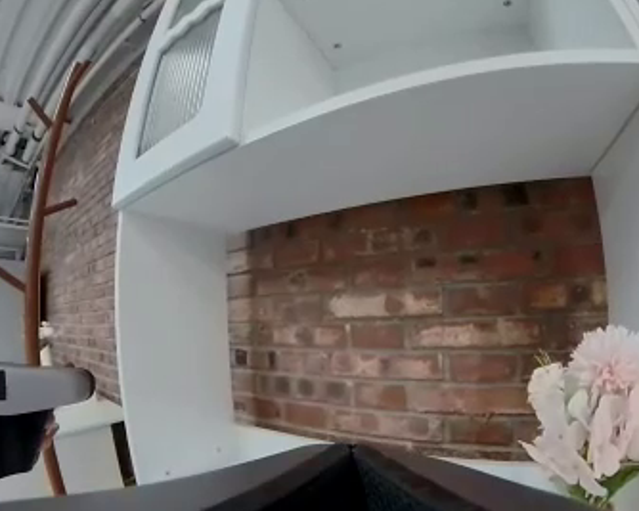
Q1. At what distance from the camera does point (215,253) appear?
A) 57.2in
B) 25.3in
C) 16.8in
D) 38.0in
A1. B)

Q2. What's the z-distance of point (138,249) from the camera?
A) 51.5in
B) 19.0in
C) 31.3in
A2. B)

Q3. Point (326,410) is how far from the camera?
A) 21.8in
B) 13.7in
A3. A)

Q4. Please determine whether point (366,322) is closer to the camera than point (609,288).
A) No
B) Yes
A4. A)

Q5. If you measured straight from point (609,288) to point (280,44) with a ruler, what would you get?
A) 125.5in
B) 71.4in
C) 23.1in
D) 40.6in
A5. C)

